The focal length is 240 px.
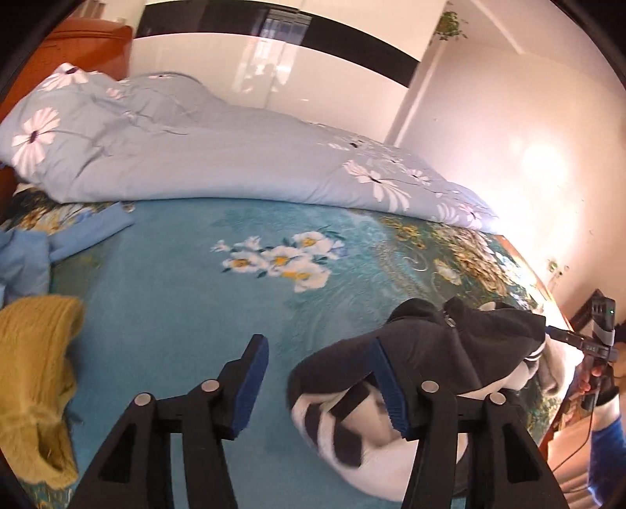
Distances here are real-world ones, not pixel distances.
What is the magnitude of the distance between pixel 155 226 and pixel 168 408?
39.0 centimetres

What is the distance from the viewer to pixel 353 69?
1251mm

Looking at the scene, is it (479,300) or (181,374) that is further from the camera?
(479,300)

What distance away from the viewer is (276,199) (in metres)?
0.50

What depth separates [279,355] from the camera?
0.27m

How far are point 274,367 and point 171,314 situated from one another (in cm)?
14.3

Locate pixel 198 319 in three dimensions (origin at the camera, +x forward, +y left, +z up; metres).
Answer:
(0.266, 0.145, -0.054)

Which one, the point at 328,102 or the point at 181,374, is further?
the point at 328,102

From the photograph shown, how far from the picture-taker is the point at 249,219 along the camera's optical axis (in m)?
0.44

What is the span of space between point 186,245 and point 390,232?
0.45m

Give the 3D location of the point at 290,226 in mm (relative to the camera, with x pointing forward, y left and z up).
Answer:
(456, 51, 95)

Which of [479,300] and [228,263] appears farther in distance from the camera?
[479,300]

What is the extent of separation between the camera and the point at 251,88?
1204mm

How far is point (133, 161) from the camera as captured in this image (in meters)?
0.36

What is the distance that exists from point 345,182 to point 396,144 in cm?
335.6

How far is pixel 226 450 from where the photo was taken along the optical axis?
0.17m

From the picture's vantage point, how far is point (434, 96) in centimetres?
233.3
